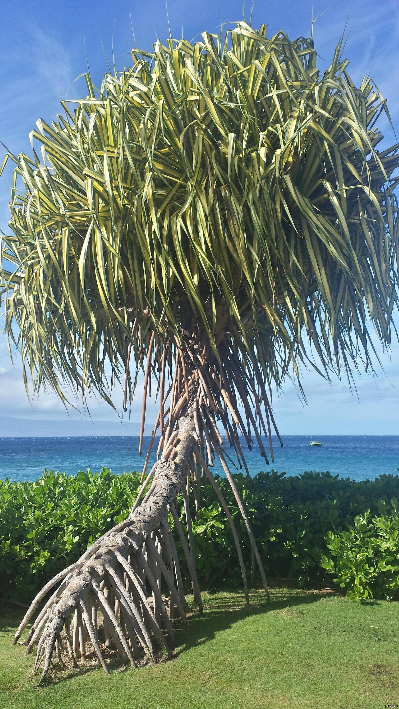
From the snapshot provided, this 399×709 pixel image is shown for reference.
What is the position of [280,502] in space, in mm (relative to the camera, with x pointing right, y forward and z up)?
(734, 4262, -1344)

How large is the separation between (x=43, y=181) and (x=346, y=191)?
8.15ft

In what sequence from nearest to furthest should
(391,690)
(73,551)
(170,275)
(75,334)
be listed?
(391,690) < (170,275) < (73,551) < (75,334)

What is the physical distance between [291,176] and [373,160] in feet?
2.74

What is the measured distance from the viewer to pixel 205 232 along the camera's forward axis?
10.0 ft

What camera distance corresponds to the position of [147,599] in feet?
9.57

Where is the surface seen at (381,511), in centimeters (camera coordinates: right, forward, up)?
(158, 406, -136)

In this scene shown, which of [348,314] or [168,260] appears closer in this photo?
[168,260]

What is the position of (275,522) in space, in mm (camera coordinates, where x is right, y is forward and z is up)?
(679, 4168, -1498)

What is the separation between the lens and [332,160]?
3.63 m

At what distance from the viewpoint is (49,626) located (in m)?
2.53

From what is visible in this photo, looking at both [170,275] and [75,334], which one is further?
[75,334]

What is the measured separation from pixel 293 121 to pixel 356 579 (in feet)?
11.1

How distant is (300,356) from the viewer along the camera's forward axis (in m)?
3.96

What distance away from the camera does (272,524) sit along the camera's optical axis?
4.15 meters

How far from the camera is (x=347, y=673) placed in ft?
8.30

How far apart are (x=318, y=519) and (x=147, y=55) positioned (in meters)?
4.09

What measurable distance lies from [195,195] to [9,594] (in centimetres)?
353

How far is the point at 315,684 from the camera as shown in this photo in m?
2.41

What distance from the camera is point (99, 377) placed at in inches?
179

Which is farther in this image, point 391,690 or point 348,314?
point 348,314

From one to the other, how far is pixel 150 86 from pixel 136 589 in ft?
11.2

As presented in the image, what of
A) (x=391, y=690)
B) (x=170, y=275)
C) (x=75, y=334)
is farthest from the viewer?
(x=75, y=334)
